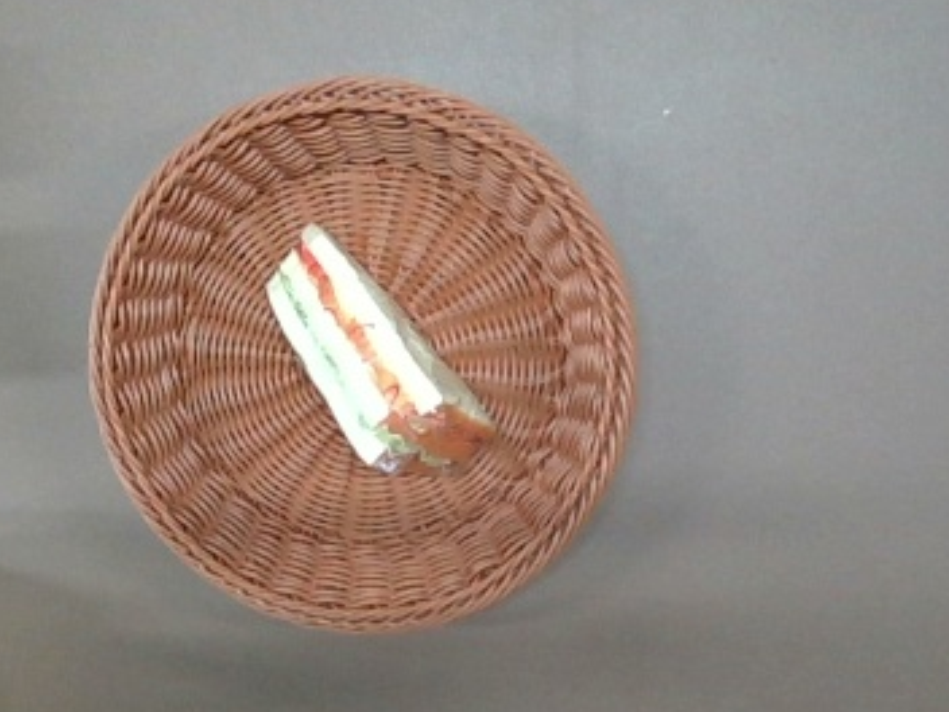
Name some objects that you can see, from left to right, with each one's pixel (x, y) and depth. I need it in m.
- brown wicker basket: [214, 430], 0.612 m
- packaged bread: [394, 400], 0.492 m

